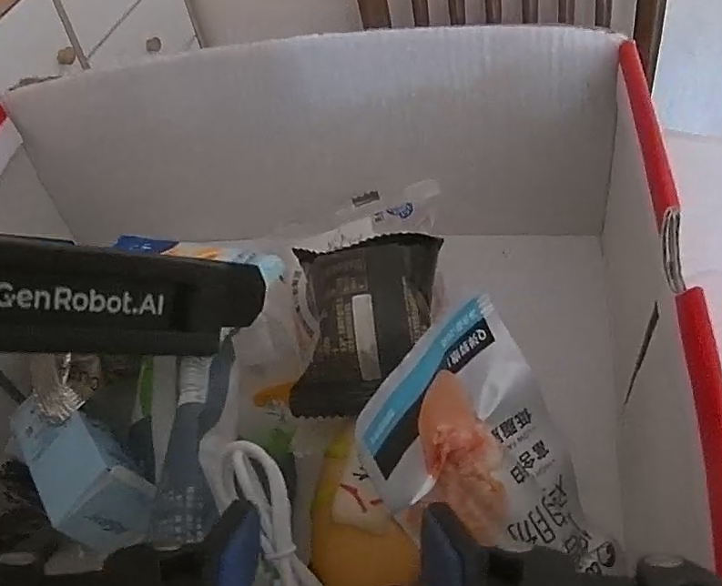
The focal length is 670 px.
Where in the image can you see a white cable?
[285,521]

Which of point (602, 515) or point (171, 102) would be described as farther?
point (171, 102)

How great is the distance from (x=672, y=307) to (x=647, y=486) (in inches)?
2.33

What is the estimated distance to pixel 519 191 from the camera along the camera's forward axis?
290mm

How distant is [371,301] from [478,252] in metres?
0.108

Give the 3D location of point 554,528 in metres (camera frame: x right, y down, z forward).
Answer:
(0.059, 0.070, 0.192)

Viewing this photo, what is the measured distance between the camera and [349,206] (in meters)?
0.309

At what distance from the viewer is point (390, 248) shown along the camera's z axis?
0.239 meters

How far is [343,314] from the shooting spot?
0.709 ft

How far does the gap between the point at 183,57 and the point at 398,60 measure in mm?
86

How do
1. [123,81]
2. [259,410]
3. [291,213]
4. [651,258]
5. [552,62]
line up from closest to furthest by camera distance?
[651,258] → [259,410] → [552,62] → [123,81] → [291,213]

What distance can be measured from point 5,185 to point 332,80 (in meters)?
0.159

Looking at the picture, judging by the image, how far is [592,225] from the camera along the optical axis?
0.298 metres

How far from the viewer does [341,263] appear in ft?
0.778

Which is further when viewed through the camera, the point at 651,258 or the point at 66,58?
the point at 66,58

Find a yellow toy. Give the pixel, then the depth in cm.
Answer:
[358,540], 18.8 cm

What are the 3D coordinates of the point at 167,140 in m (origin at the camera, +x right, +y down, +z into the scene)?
(-0.086, -0.069, 0.291)

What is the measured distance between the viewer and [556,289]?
0.949ft

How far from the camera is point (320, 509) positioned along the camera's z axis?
19.6cm

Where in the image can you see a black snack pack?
(367, 321)

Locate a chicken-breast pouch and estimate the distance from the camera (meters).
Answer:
(476, 430), 0.194 meters

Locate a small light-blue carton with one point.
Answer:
(85, 476)
